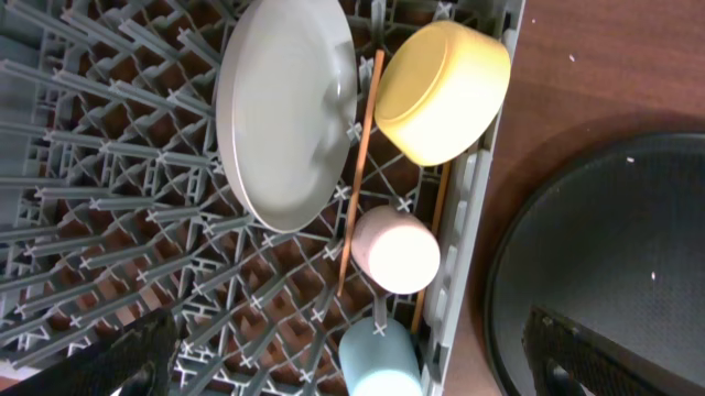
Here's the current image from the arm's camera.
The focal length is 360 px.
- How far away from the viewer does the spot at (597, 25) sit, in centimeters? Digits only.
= 36
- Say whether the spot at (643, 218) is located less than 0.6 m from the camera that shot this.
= Yes
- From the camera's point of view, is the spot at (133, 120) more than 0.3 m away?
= Yes
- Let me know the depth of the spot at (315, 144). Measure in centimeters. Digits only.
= 34
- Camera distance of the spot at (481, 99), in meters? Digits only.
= 0.25
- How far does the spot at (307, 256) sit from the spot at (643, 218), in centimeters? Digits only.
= 35
